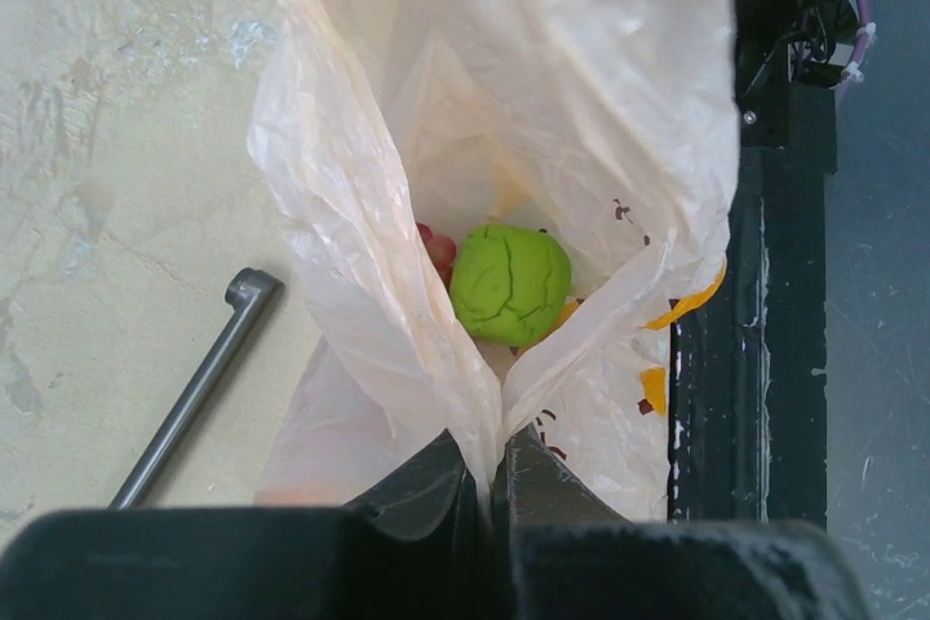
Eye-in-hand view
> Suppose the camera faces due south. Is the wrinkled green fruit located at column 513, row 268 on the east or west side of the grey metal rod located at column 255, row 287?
west
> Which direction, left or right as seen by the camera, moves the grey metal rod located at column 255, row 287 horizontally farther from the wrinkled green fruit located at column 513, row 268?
left
